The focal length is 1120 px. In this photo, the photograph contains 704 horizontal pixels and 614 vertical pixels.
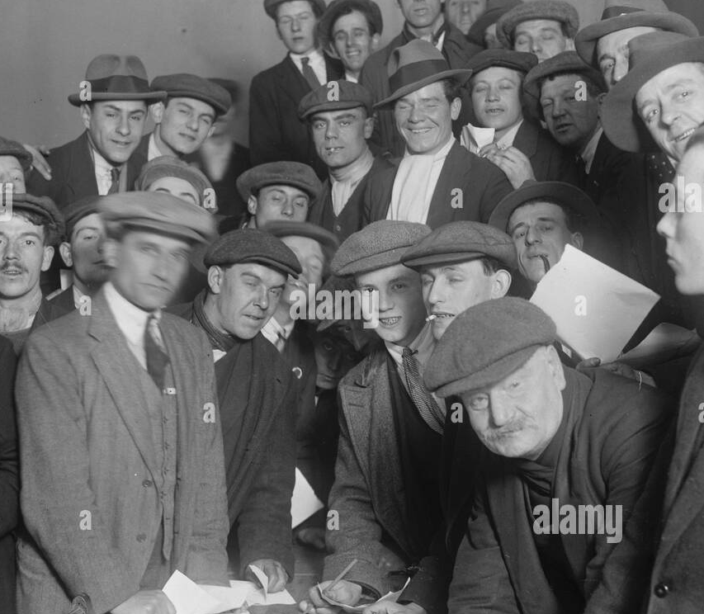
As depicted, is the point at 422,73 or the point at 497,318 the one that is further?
the point at 422,73

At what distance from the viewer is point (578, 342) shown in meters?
3.56

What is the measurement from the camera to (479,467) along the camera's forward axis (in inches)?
119

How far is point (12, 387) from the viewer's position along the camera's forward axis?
150 inches

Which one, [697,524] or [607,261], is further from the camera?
[607,261]

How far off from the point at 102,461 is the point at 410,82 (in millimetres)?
2333

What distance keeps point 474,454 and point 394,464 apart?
805 mm

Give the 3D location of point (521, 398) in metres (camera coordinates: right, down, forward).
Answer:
(0.40, 0.22, 2.65)

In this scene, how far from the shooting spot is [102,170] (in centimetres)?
547

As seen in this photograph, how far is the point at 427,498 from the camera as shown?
392 cm

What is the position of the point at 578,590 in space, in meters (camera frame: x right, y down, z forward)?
(0.58, 0.73, 2.87)

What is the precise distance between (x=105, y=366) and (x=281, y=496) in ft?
2.87

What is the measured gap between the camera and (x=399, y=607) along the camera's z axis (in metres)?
3.18

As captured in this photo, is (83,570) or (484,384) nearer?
(484,384)

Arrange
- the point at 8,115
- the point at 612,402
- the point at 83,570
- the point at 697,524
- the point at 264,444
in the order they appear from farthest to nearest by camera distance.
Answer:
the point at 8,115
the point at 264,444
the point at 83,570
the point at 612,402
the point at 697,524

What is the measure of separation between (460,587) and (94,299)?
68.9 inches

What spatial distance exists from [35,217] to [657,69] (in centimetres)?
242

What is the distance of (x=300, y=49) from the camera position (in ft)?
21.1

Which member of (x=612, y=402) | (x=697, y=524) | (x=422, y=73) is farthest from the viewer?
(x=422, y=73)

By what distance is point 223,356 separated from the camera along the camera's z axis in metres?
4.36

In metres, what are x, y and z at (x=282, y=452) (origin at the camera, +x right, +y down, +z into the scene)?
(-0.27, 0.57, 4.32)

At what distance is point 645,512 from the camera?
2532 mm

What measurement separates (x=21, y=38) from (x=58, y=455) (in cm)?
453
